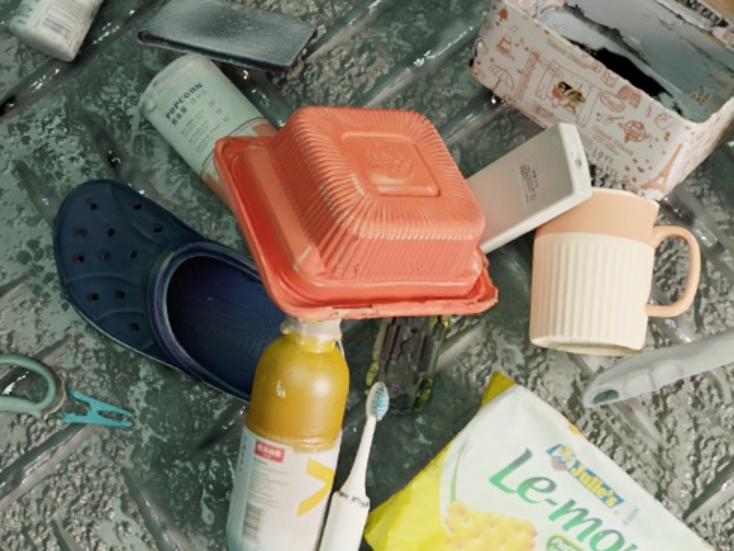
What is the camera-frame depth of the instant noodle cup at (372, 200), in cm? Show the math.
Edge pixels: (231, 210), (481, 210)
Actual size parallel to the image plane ≈ 17.2 cm
Apparent size = 481 − 231 = 250 px
Focal length ≈ 1380 px
Depth = focal length × actual size / apparent size = 1380 × 17.2 / 250 = 94.9 cm
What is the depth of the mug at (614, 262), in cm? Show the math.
Edge pixels: (532, 272), (701, 272)
Actual size parallel to the image plane ≈ 11.8 cm
Apparent size = 701 − 532 = 169 px
Depth = focal length × actual size / apparent size = 1380 × 11.8 / 169 = 96.4 cm
